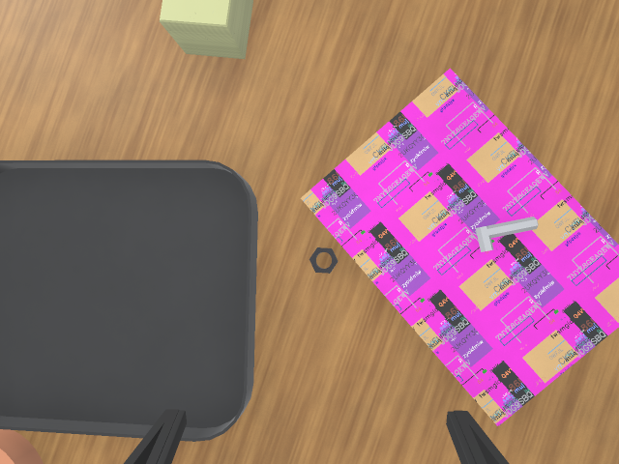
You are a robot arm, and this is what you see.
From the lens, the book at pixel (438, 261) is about 33.1cm away.
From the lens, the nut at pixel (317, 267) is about 34.5cm away.
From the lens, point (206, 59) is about 37.5cm away.
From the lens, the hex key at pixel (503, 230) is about 32.0cm away.
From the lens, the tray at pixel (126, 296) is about 36.7cm away.
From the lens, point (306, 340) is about 35.3cm away.
